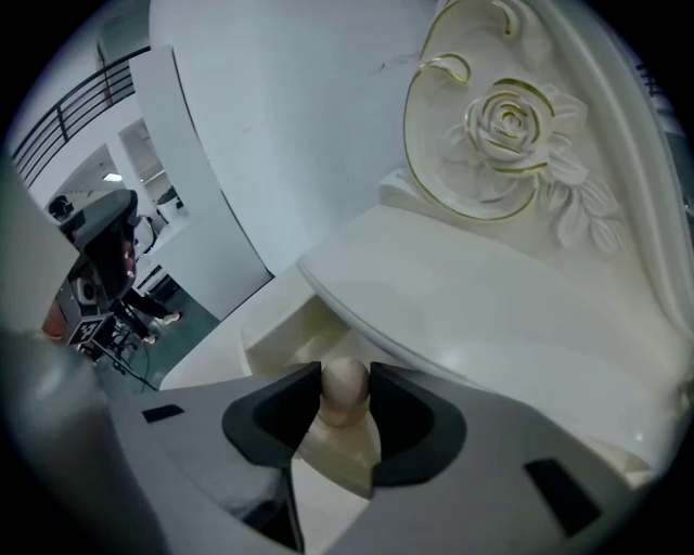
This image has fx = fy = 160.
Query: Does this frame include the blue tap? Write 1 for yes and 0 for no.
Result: 0
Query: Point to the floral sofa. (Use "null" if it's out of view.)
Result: null
Query: Please give distance of the spot at pixel <221, 216> from the round drawer knob near <345, 381>. (in millimetres) Roughly is fine. Tell me briefly. (Use "null" if it's out of view.)
Result: That's roughly 1267 millimeters.
